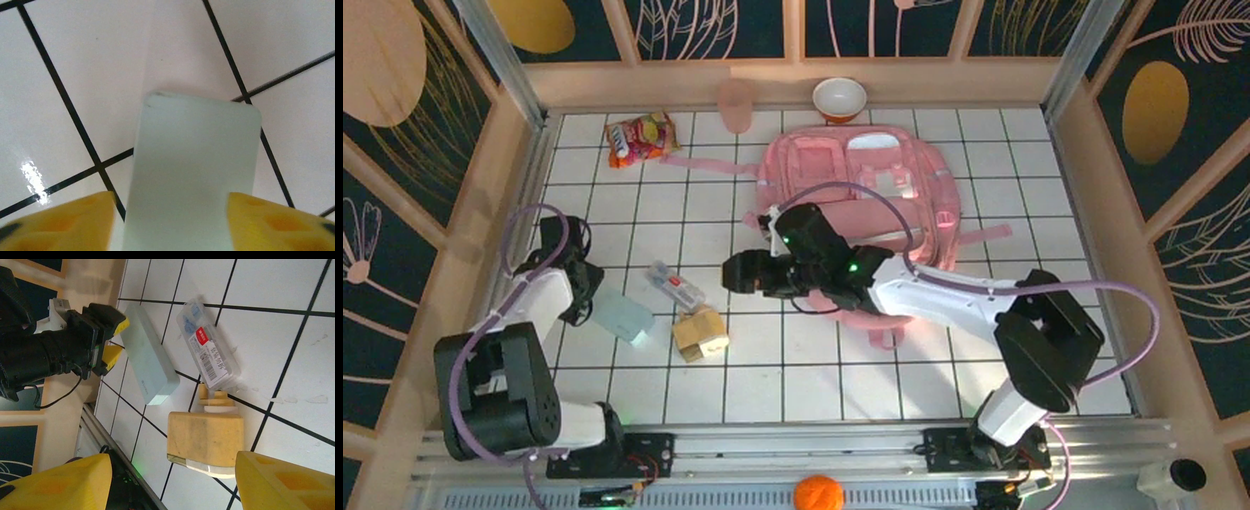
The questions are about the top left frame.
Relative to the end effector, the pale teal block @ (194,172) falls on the right.
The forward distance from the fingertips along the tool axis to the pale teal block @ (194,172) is 1.9 cm.
